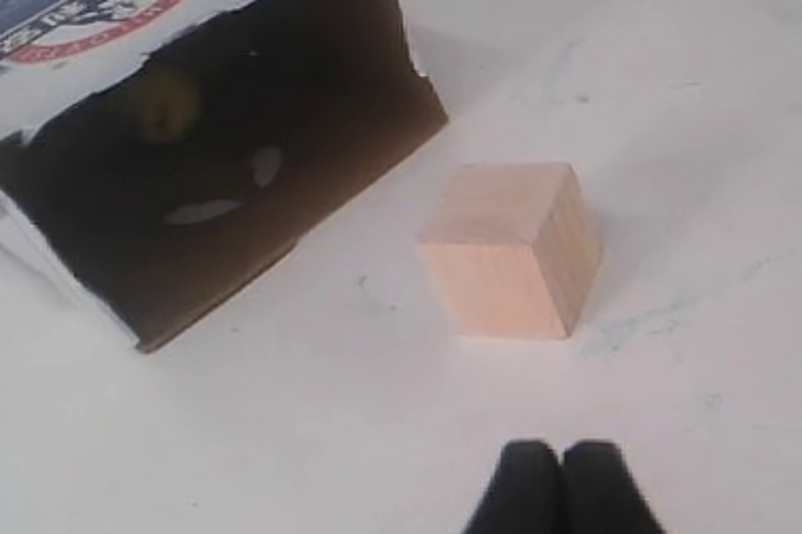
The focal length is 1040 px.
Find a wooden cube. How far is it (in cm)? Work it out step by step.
Pixel: (512, 253)
Endpoints: (511, 166), (511, 337)
Size in pixels = 337 - 166 = 171 px
Actual size ~ 8.0 cm
Depth = focal length * actual size / size in pixels = 1040 * 8.0 / 171 = 48.7 cm
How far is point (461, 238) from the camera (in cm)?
45.8
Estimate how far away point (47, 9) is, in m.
0.617
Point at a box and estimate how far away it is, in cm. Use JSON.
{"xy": [172, 100], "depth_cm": 52.8}
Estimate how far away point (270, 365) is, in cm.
52.5
